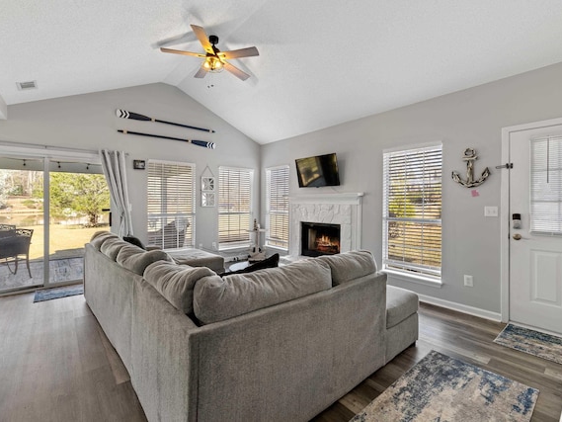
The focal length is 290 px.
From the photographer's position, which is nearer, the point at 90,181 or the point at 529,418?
the point at 529,418

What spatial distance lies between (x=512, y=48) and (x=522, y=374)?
2852 mm

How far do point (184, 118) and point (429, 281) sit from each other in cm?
482

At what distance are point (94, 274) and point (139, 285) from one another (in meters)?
1.62

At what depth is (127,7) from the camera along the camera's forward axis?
8.24ft

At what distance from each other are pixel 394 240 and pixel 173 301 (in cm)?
347

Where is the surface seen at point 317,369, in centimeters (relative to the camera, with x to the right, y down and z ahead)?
(21, 91, 165)

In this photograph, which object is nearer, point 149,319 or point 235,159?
point 149,319

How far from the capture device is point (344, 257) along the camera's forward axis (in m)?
2.06

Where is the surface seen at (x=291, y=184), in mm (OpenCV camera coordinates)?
(212, -533, 5701)

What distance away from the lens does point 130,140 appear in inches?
186

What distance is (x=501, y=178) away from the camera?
313 cm

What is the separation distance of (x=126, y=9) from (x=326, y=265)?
2.82 m

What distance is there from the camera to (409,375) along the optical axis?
2.12 metres

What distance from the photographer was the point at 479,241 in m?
3.29

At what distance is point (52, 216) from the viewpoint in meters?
4.19

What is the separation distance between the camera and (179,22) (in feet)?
9.96

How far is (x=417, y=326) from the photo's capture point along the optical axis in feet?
8.49

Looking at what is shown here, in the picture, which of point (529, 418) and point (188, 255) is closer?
point (529, 418)

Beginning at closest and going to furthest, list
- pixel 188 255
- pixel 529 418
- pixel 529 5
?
pixel 529 418 → pixel 529 5 → pixel 188 255

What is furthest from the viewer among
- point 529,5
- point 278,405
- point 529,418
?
point 529,5

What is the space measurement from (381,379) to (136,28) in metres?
3.88

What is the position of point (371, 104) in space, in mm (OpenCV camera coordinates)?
(1284, -1512, 4065)
